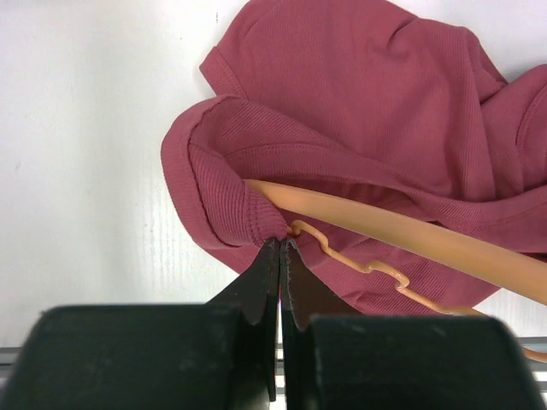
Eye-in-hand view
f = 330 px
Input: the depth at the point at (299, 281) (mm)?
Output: Its depth is about 96 millimeters.
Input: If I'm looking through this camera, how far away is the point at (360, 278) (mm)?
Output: Roughly 265 millimeters.
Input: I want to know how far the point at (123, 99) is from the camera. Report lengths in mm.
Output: The camera is 276 millimeters from the point at (123, 99).
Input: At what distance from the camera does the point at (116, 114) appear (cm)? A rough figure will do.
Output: Roughly 28 centimeters from the viewpoint.
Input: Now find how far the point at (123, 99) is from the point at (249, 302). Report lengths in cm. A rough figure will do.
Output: Estimated: 26 centimeters.
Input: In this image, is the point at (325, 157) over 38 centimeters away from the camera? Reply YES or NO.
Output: NO
